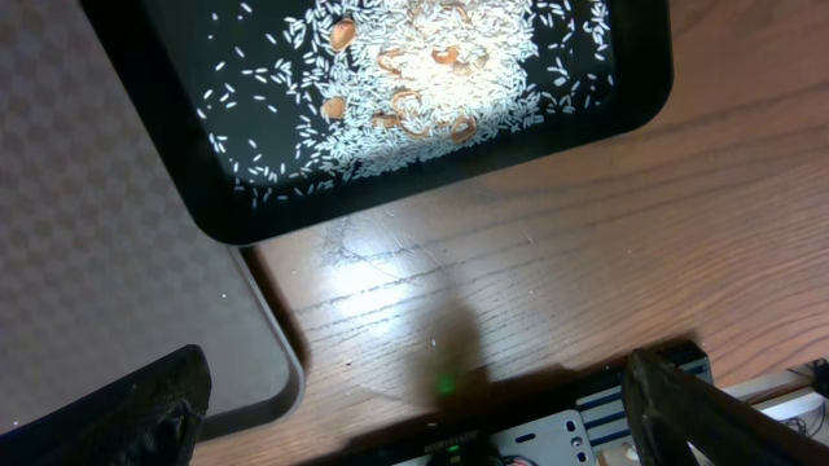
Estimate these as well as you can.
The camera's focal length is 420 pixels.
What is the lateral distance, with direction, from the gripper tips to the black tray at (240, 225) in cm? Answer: 11 centimetres to the left
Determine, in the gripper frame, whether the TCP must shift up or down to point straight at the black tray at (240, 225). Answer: down
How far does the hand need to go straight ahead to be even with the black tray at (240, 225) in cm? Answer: 17 centimetres
